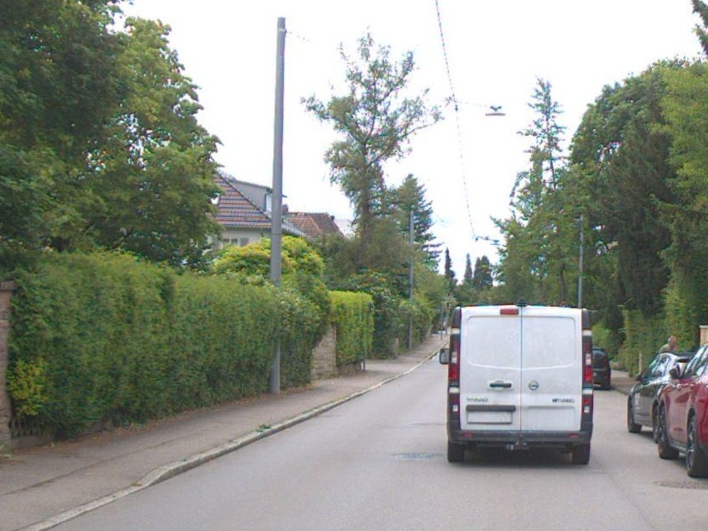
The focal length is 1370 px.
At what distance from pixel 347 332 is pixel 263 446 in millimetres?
32471

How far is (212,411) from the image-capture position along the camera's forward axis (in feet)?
86.5

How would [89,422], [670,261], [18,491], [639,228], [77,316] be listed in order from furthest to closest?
[639,228] > [670,261] > [89,422] > [77,316] > [18,491]

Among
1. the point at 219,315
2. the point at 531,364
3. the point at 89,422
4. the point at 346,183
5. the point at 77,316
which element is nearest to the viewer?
the point at 531,364

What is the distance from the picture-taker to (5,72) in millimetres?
16575

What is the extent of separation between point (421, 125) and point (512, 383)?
201 ft

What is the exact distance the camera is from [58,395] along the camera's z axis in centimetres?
1743

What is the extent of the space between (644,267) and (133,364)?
31355 mm

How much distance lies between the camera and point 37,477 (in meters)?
15.0

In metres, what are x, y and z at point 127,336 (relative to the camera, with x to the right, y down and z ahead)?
(-3.20, 0.97, 20.20)

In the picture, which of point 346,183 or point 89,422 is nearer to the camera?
point 89,422

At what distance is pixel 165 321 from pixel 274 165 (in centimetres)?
1347

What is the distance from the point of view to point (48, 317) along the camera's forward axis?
1682 cm

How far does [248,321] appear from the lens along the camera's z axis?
1168 inches

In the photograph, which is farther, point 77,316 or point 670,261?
point 670,261

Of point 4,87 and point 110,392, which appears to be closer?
point 4,87

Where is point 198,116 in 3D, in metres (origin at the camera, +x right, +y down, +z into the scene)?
(-4.30, -3.95, 39.64)

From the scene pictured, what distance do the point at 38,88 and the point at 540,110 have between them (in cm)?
4086

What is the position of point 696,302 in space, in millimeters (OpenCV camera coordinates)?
(10293, 1036, 40503)

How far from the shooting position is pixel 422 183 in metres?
80.1

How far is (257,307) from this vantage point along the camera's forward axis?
3073 centimetres

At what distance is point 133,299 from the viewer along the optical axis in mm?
20382

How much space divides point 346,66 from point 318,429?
55347mm
